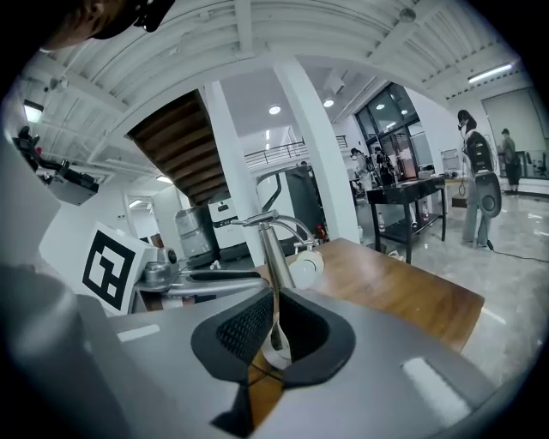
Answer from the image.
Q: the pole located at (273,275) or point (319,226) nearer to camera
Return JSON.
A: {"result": "pole located at (273,275)"}
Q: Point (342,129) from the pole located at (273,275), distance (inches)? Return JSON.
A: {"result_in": 278.4}
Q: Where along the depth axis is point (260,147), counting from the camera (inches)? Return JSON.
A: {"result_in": 208.6}
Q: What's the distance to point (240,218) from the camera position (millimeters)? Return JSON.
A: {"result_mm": 1197}
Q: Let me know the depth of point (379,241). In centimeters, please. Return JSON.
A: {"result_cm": 121.9}
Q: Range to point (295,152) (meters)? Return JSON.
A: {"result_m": 5.393}
